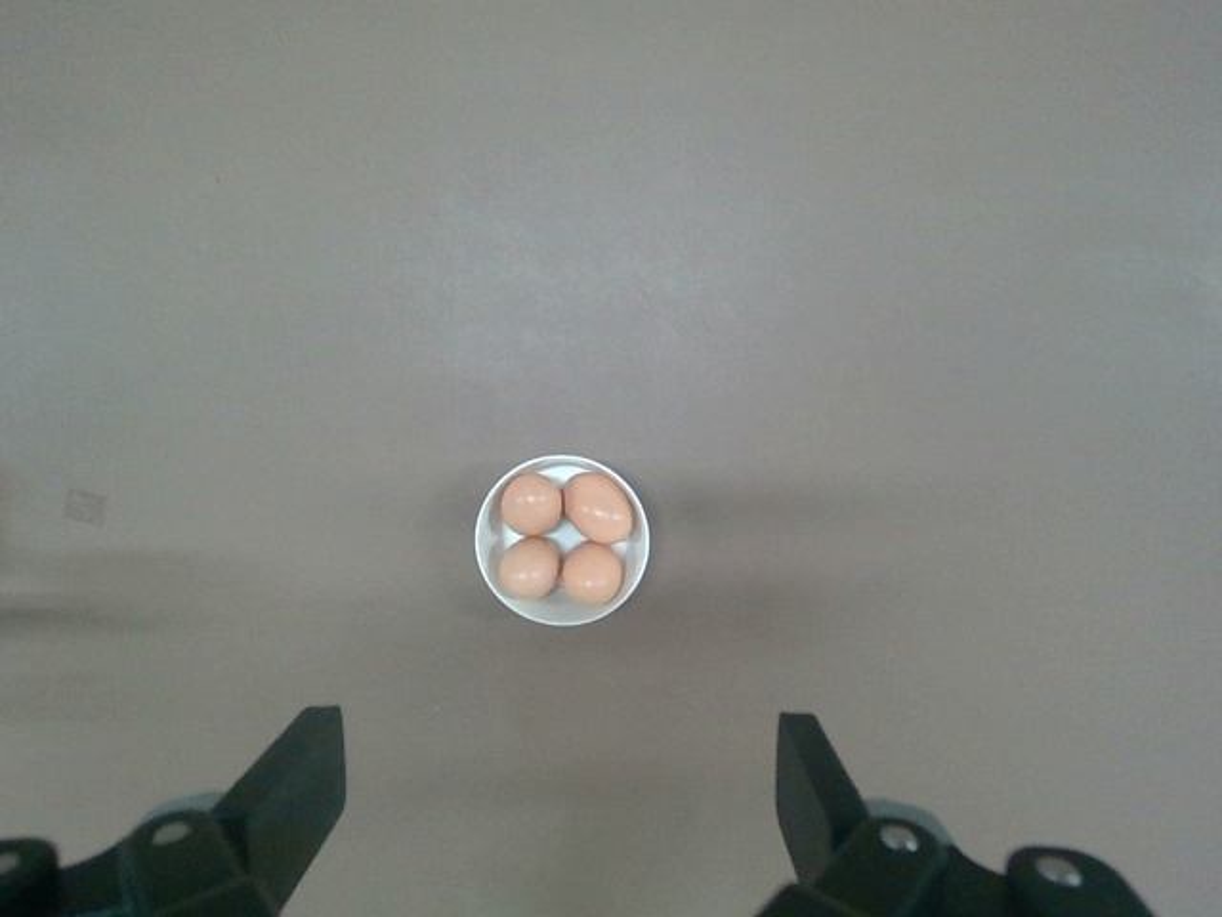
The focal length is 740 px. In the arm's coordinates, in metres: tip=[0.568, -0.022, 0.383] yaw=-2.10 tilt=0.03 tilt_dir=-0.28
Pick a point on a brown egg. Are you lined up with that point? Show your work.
Brown egg: pixel (596, 505)
Where the gripper would land: (599, 505)
Gap right in the picture: about -0.001 m
Gap up in the picture: about 0.000 m
Picture right, in the arm's axes = (cos(yaw), sin(yaw)) = (cos(-2.10), sin(-2.10)) = (-0.505, -0.863)
Picture up, in the arm's axes = (-sin(yaw), cos(yaw)) = (0.863, -0.505)
Move = gap right * picture right + gap up * picture up = -0.001 * (-0.505, -0.863) + 0.000 * (0.863, -0.505) = (0.001, 0.001) m
New position = tip + move = (0.568, -0.022) + (0.001, 0.001) = (0.569, -0.021) m
Distance to move = sqrt(0.001^2 + 0.001^2) = 0.001 m
Lined up (within 0.02 m)? 0.001 < 0.02, so yes
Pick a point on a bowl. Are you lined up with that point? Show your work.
Bowl: pixel (554, 610)
Where the gripper would land: (599, 505)
Gap right in the picture: about -0.033 m
Gap up in the picture: about -0.074 m
Picture right, in the arm's axes = (cos(yaw), sin(yaw)) = (cos(-2.10), sin(-2.10)) = (-0.505, -0.863)
Picture up, in the arm's axes = (-sin(yaw), cos(yaw)) = (0.863, -0.505)
Move = gap right * picture right + gap up * picture up = -0.033 * (-0.505, -0.863) + (-0.074) * (0.863, -0.505) = (-0.047, 0.066) m
New position = tip + move = (0.568, -0.022) + (-0.047, 0.066) = (0.521, 0.044) m
Distance to move = sqrt((-0.047)^2 + 0.066^2) = 0.081 m
Lined up (within 0.02 m)? 0.081 >= 0.02, so no
